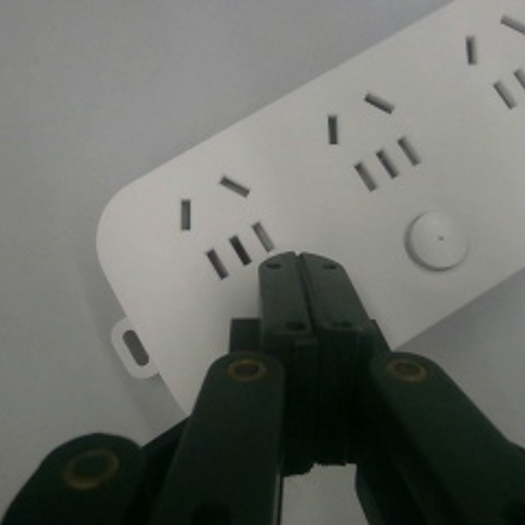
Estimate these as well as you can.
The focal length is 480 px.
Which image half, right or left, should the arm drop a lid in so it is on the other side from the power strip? left
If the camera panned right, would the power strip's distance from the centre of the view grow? no
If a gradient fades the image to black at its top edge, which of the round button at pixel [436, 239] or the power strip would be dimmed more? the power strip
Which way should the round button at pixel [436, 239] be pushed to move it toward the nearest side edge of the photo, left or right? right
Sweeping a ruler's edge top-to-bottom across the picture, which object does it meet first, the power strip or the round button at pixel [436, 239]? the power strip
